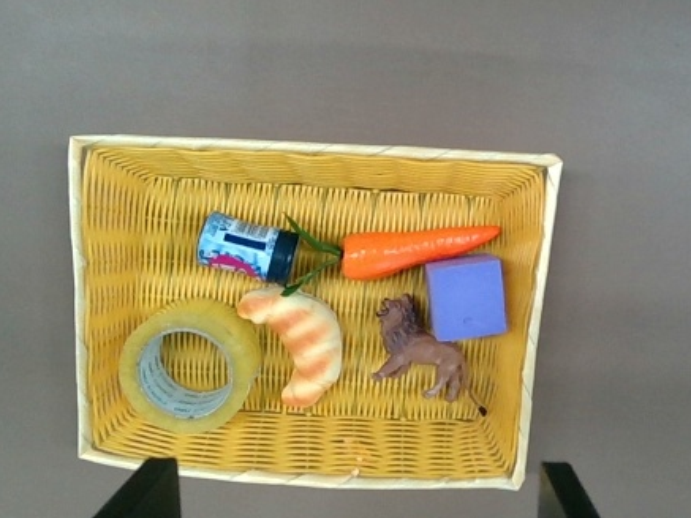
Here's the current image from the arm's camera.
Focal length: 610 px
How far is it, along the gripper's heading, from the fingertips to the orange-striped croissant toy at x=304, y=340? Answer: 36.6 centimetres.
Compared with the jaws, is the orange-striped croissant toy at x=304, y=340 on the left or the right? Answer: Left.
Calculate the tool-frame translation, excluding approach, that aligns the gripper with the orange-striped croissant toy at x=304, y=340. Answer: Left by 7.4 centimetres, down by 5.9 centimetres.
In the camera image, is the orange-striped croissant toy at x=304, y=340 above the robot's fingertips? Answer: Yes.
